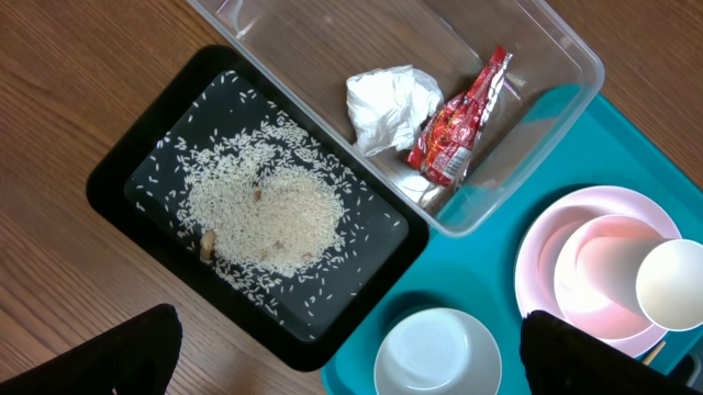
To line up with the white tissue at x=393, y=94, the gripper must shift right.
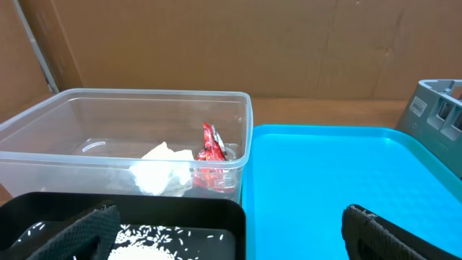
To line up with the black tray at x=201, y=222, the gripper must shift left.
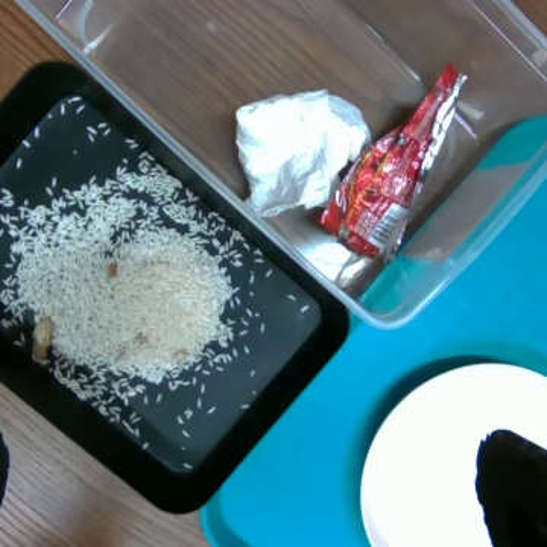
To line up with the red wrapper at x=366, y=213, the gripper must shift right.
